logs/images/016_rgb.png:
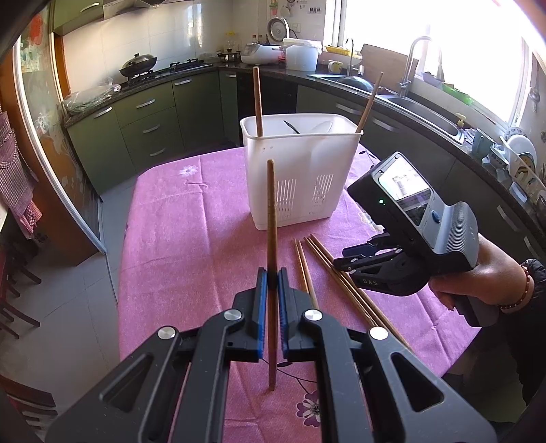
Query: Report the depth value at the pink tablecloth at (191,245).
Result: 0.300 m
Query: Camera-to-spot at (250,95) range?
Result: 1.222 m
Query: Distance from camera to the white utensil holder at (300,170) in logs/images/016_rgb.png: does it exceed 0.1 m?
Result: Yes
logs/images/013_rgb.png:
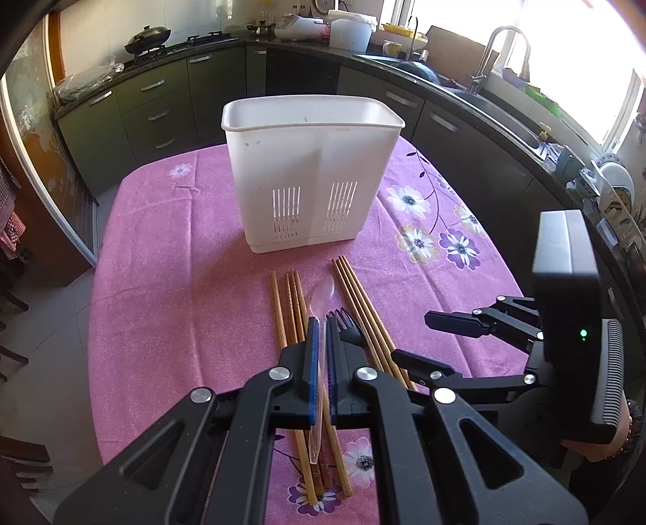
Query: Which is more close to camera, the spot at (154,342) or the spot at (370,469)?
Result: The spot at (370,469)
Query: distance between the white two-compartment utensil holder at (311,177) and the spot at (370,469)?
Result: 0.267 m
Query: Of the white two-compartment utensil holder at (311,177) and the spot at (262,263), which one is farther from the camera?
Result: The spot at (262,263)
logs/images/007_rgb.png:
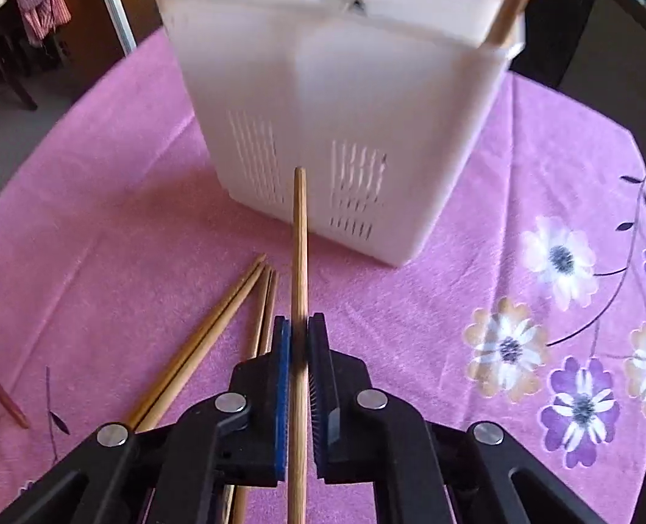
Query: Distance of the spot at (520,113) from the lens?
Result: 0.302 m
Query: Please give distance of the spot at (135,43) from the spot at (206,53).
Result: 1.316 m
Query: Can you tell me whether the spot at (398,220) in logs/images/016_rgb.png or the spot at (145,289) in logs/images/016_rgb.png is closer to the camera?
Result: The spot at (398,220) in logs/images/016_rgb.png
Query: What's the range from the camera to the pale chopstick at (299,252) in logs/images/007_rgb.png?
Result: 0.133 m
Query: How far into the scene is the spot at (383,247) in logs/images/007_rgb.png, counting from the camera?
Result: 0.215 m
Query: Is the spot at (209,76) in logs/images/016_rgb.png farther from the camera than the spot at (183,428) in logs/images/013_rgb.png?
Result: Yes
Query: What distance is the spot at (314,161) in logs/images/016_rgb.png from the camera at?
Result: 0.239 m
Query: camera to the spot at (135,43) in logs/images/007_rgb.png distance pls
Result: 1.064 m
